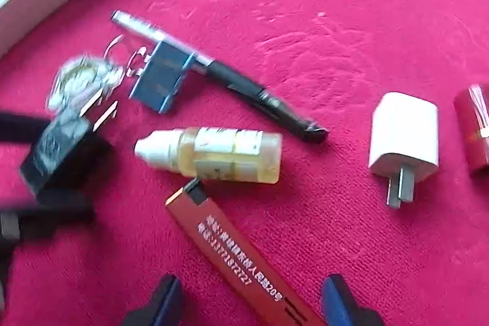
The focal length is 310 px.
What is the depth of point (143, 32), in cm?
14.3
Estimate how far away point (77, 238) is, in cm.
12.5
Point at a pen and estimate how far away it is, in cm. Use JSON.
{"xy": [253, 93], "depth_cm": 12.8}
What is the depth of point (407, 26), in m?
0.15
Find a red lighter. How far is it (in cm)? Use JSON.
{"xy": [199, 216], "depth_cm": 11.7}
